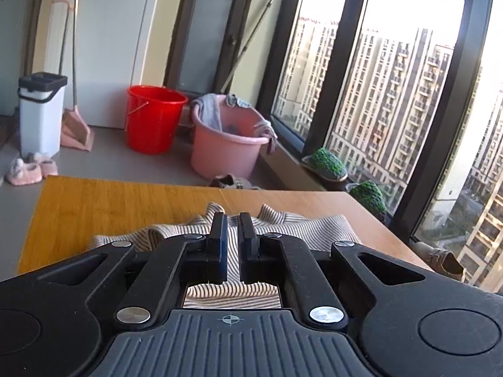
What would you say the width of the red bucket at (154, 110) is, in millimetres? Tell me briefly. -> The red bucket at (154, 110) has a width of 292 millimetres.
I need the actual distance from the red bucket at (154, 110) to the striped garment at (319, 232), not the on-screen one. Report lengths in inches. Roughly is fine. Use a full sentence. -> distance from the red bucket at (154, 110) to the striped garment at (319, 232) is roughly 55 inches
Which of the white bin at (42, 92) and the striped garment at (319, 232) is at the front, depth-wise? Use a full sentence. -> When the white bin at (42, 92) and the striped garment at (319, 232) are compared by distance to the camera, the closer is the striped garment.
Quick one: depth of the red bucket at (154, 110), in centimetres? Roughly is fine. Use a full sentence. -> The range from the camera to the red bucket at (154, 110) is 168 centimetres.
